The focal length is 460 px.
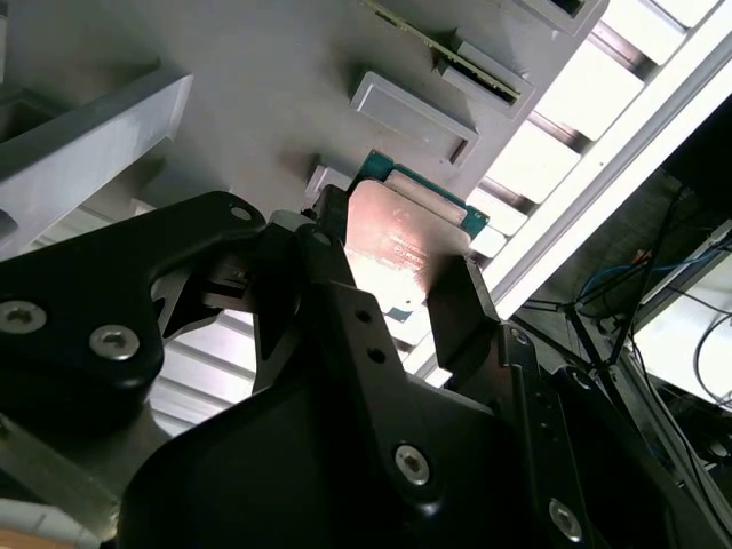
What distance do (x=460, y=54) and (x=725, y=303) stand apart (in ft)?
4.34

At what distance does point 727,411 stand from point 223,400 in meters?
1.67

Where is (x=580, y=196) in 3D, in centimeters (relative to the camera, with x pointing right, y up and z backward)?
(11.3, 4.0, -23.6)

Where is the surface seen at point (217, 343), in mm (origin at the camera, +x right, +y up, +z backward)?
(-98, -48, -305)

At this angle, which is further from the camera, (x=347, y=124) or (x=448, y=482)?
(x=347, y=124)

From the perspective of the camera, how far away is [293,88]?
20.3cm

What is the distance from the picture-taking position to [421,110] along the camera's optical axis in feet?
0.64

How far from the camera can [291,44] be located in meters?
0.19

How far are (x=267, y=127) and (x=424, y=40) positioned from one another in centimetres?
8.3

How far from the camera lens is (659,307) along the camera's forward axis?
45.55 inches

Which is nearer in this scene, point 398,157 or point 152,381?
point 152,381

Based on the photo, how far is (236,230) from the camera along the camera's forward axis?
10.0 centimetres

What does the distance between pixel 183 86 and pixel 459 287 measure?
153 mm

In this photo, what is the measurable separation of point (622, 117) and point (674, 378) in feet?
4.61

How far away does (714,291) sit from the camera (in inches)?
44.11

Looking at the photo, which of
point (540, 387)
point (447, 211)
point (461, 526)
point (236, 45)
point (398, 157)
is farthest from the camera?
point (398, 157)

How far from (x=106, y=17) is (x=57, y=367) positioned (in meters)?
0.19

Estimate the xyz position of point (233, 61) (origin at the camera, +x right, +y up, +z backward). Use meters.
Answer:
(-0.057, 0.093, -0.198)

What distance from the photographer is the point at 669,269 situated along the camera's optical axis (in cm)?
99.0

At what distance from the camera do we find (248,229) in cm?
10.3

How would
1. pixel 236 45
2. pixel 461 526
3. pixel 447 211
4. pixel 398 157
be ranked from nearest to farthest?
pixel 461 526, pixel 447 211, pixel 236 45, pixel 398 157

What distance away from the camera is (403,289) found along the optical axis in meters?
0.16

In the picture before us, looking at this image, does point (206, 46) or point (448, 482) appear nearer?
point (448, 482)
